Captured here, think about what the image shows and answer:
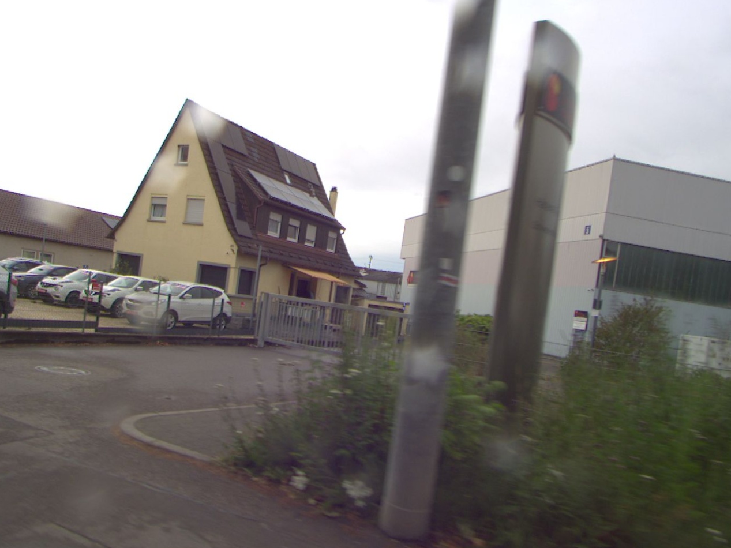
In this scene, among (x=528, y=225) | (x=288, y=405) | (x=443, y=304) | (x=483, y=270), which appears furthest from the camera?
(x=483, y=270)

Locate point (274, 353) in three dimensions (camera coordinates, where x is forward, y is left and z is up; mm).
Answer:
(15643, 2535, -2153)

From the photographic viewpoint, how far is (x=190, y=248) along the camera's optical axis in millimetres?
27682

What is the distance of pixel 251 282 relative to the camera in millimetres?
27818

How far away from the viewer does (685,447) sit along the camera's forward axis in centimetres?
413

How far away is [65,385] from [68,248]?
3594 centimetres

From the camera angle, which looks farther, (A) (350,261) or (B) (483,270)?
(B) (483,270)

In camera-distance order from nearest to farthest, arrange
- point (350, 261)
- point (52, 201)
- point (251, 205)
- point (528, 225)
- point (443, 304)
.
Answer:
point (443, 304) < point (528, 225) < point (251, 205) < point (350, 261) < point (52, 201)

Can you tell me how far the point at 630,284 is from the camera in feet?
122

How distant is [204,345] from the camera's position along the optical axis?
14777 millimetres

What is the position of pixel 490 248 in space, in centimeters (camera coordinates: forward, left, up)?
(5047, -1067, 203)

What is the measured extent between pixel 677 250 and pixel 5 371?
3929 cm

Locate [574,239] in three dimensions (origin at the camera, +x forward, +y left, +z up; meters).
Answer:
(39.20, -13.76, 2.12)

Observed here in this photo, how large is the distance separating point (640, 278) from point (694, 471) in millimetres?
35931

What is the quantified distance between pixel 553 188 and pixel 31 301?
22.6 m

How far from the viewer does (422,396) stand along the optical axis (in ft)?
11.6

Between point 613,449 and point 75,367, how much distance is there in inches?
308

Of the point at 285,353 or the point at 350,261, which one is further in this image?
the point at 350,261

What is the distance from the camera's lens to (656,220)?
37.6 m

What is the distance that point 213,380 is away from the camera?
958 cm

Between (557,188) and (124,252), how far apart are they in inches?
1120

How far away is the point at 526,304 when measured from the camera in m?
5.14
